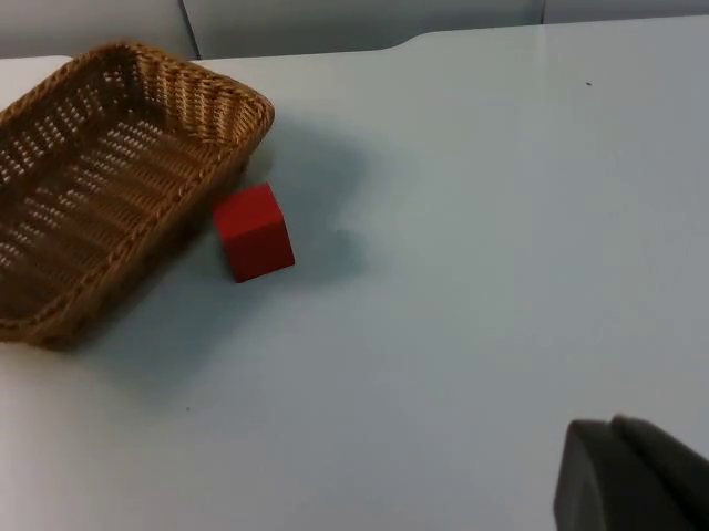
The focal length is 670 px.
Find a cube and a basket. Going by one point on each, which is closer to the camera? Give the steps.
Cube: pixel (253, 233), depth ≈ 49.4 cm
Basket: pixel (198, 79), depth ≈ 59.4 cm
Compare the depths: 49.4 < 59.4
Closer: cube
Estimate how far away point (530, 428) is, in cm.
41.5
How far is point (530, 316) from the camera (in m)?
0.472
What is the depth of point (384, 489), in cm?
40.0
